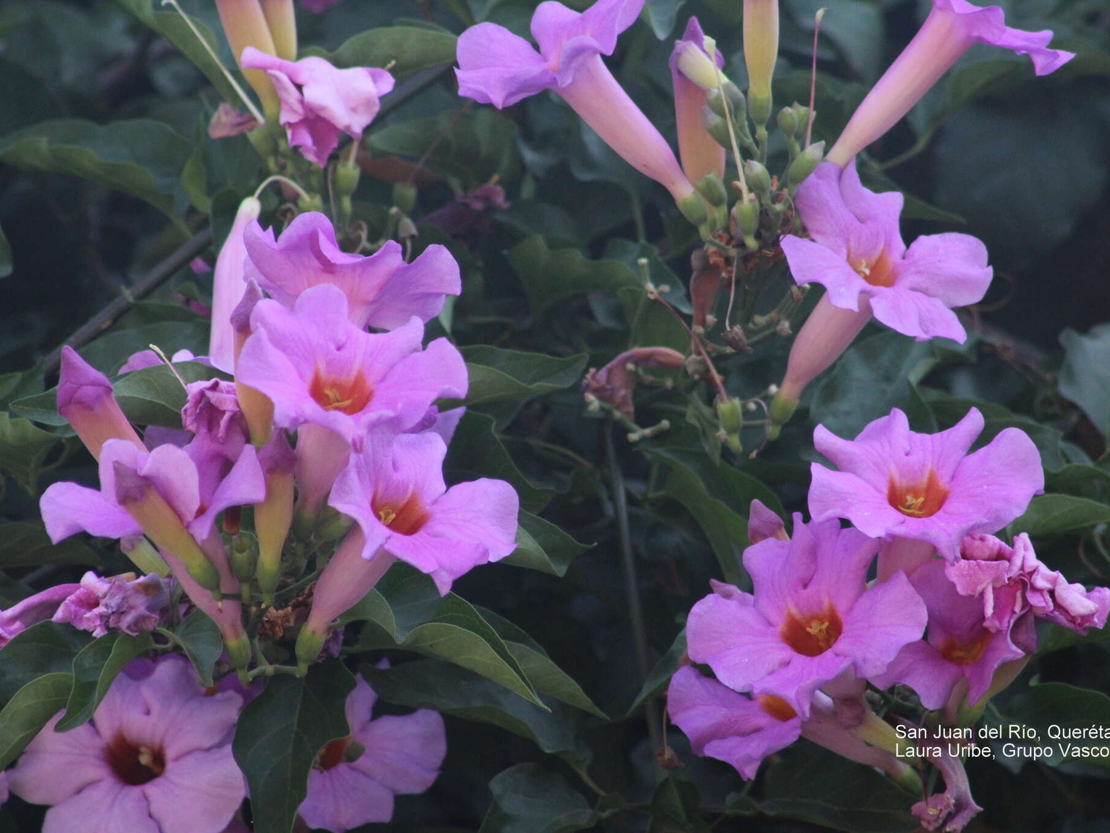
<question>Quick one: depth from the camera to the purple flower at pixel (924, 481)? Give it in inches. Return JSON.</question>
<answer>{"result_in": 17.1}</answer>
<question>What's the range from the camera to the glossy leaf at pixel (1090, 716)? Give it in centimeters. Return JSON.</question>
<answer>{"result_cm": 46.4}</answer>
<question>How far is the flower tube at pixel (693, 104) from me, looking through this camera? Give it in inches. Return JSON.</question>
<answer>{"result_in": 19.4}</answer>
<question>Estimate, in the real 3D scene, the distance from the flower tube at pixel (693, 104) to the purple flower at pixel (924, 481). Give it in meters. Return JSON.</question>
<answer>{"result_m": 0.142}</answer>
